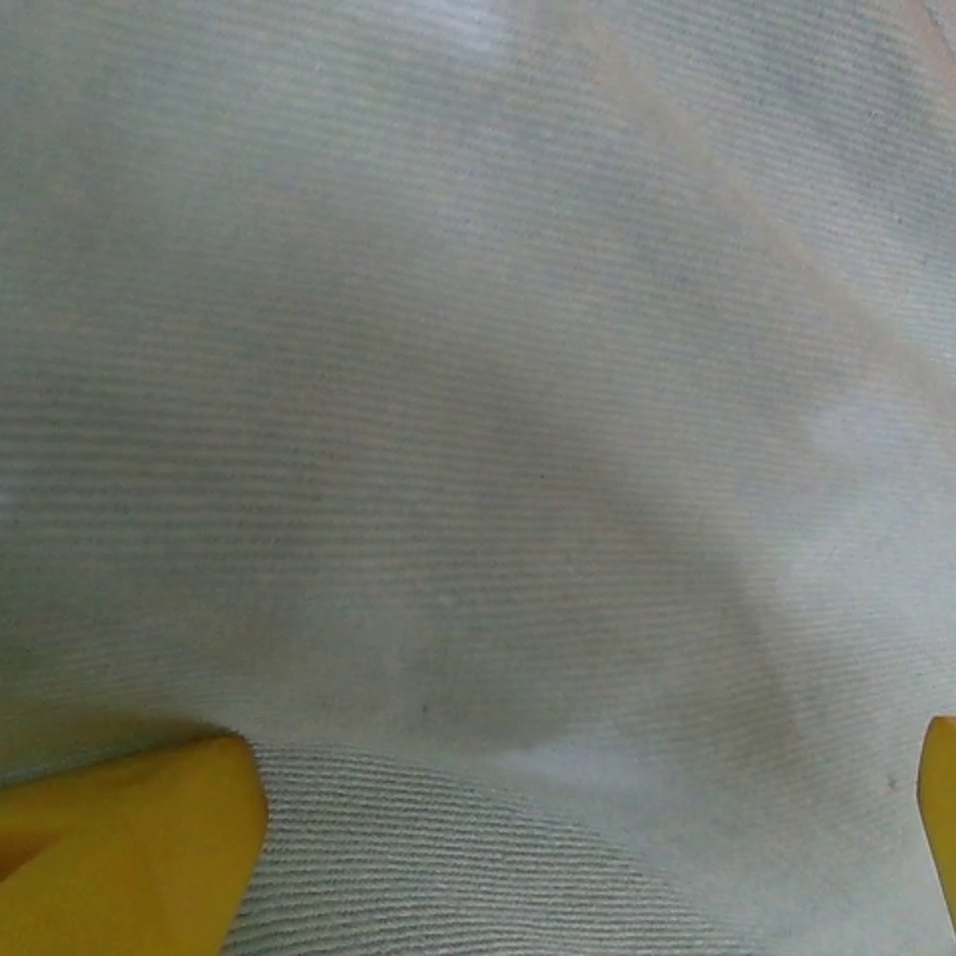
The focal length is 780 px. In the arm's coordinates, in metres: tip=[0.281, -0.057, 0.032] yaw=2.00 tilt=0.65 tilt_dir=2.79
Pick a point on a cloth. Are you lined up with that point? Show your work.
Cloth: at (558, 419)
Where the gripper would land, going straight down: (530, 730)
Error right in the image ≈ 0.002 m
Error up in the image ≈ 0.042 m
Image right, in the arm's axes = (cos(yaw), sin(yaw)) = (cos(2.00), sin(2.00)) = (-0.416, 0.909)
Image up, in the arm's axes = (-sin(yaw), cos(yaw)) = (-0.909, -0.416)
Move = error right · image right + error up · image up = 0.002 · (-0.416, 0.909) + 0.042 · (-0.909, -0.416) = (-0.039, -0.016) m
Target = tip + move = (0.281, -0.057) + (-0.039, -0.016) = (0.242, -0.073) m
Distance to move = √((-0.039)² + (-0.016)²) = 0.042 m
Lined up (within 0.02 m)? 0.042 ≥ 0.02, so no
